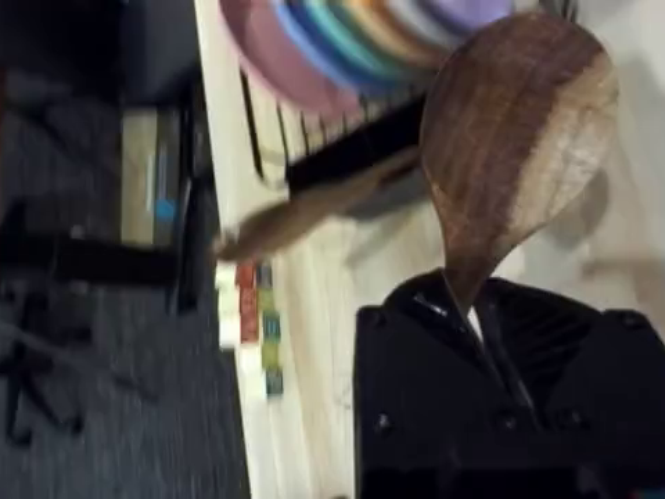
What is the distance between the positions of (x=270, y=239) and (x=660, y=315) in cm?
30.1

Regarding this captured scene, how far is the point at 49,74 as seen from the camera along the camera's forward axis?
4.416 feet

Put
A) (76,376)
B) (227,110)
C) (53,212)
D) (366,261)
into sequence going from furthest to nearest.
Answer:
(53,212), (76,376), (227,110), (366,261)

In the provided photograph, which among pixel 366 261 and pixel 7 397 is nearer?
pixel 366 261

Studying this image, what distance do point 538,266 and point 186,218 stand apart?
1647mm

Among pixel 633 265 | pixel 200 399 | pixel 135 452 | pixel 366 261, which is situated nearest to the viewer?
pixel 633 265

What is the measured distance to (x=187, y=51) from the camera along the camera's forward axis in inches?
55.07

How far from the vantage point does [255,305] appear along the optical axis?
22.12 inches

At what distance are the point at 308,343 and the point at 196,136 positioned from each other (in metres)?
1.592

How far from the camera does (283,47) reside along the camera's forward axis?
511mm

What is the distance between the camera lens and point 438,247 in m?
0.488

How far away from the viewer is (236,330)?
0.538 m

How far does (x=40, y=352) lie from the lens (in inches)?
96.20

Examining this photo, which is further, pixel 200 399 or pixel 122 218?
pixel 122 218

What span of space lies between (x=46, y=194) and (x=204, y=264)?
4.113 ft

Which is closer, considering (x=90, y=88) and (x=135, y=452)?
(x=90, y=88)

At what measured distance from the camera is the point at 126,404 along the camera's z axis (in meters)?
2.087

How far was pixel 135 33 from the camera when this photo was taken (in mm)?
1550

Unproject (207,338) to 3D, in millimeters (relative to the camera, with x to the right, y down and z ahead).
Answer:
(-462, 331, 1875)

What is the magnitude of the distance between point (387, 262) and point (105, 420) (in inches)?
80.58

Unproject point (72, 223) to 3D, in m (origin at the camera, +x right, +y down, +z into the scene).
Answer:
(-1.248, -0.123, 2.466)

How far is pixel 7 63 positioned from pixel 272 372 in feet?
3.847

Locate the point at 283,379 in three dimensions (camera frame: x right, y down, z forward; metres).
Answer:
(-0.055, 0.146, 0.570)
